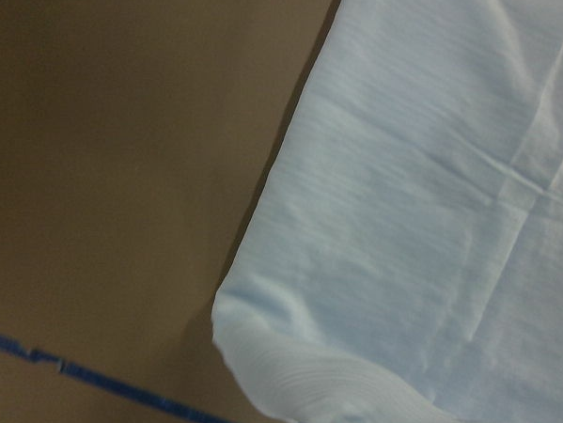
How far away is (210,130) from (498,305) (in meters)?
0.263

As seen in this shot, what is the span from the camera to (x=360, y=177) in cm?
33.2

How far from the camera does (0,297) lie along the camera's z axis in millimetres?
314

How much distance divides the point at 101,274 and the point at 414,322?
24.1 cm

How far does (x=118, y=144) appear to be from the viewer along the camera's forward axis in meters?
0.316

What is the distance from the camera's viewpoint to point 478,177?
1.123 feet

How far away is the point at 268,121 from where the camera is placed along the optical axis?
32.7 cm

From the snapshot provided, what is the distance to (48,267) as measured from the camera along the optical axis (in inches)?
12.47

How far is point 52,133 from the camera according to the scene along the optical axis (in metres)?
0.311

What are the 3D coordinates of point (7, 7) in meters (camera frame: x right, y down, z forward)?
(-0.189, -0.140, 0.303)

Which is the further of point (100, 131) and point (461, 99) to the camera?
point (461, 99)

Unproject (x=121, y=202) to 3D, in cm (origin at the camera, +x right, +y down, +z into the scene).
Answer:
(-11.6, -0.6, 31.9)

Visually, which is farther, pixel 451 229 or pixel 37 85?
pixel 451 229

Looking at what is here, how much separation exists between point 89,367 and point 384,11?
34.4 centimetres

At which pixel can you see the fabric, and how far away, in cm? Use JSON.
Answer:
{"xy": [436, 225], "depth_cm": 34.1}

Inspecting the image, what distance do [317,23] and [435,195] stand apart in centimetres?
15.7

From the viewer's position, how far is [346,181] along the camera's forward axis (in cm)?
33.2
